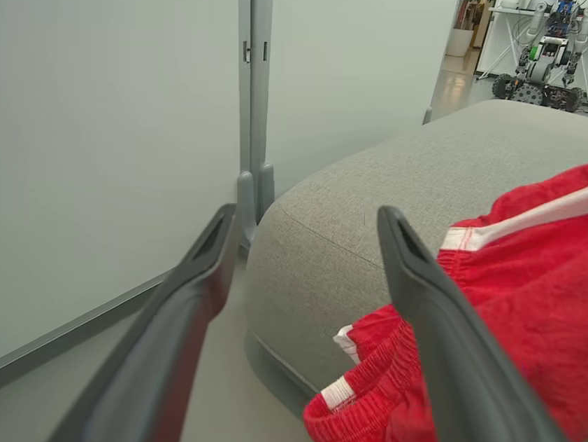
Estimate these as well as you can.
Q: Pixel (x=309, y=353) is how far from the camera, in inches?
A: about 17.7 inches
Q: Depth-wise, which is further back, pixel (x=445, y=358) or pixel (x=3, y=104)?
A: pixel (x=3, y=104)
Q: Which is nearer to us in this shot, pixel (x=299, y=39) or pixel (x=180, y=73)?
A: pixel (x=180, y=73)
